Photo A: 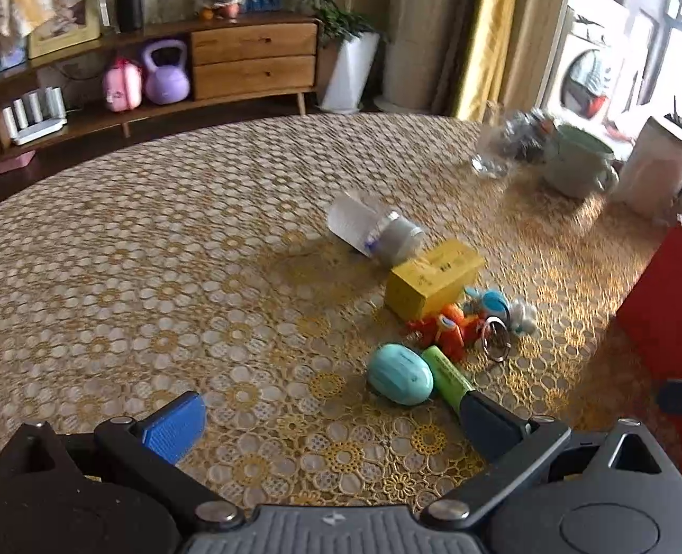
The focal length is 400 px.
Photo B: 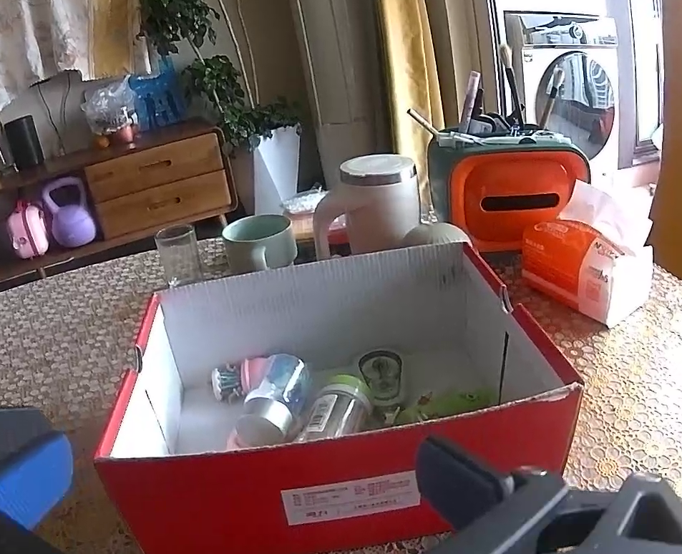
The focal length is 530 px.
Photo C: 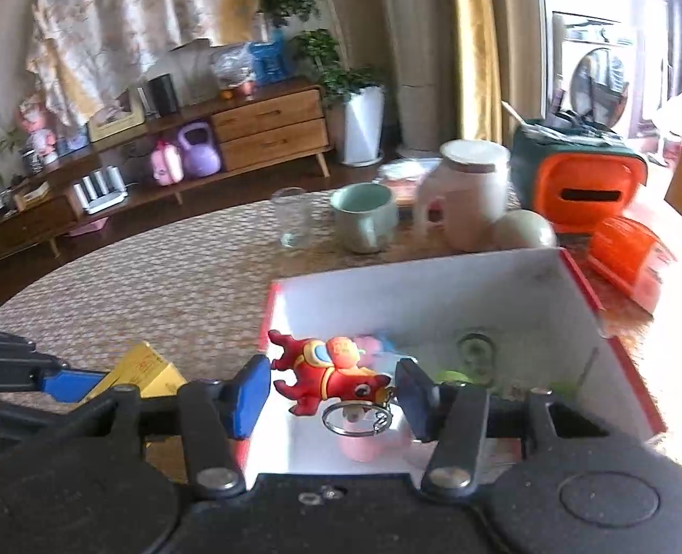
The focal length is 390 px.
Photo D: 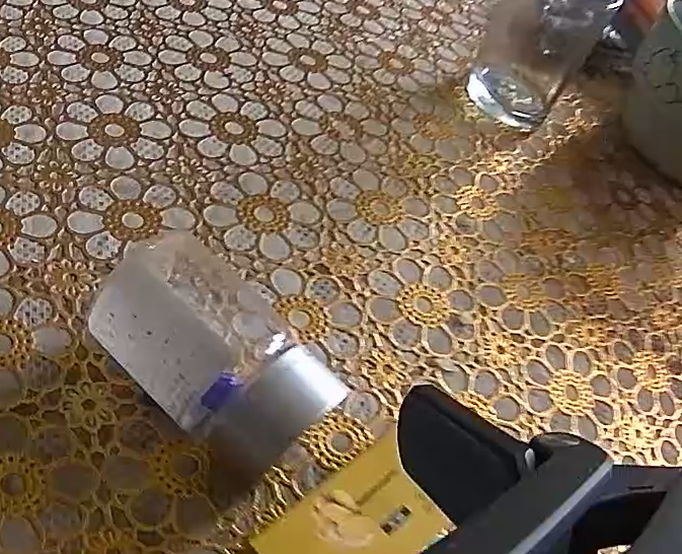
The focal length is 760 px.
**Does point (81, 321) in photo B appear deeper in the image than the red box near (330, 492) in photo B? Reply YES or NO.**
YES

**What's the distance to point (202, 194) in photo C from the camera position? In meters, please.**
~1.961 meters

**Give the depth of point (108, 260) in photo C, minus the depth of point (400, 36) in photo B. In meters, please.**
-1.017 meters

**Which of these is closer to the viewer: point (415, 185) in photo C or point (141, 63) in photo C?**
point (415, 185) in photo C

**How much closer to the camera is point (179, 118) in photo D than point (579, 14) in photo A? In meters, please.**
1.027 meters

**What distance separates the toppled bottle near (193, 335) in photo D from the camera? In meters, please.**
~0.193 meters

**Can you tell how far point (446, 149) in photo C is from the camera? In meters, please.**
~0.465 meters

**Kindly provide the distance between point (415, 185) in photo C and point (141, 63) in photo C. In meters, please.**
~1.661 meters

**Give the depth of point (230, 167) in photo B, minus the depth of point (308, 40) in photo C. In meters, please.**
0.285 meters

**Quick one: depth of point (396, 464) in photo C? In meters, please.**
~0.304 meters

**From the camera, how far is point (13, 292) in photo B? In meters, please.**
~0.748 meters

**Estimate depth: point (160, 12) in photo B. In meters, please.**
~1.687 meters

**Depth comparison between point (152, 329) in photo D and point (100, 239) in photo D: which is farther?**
point (100, 239) in photo D

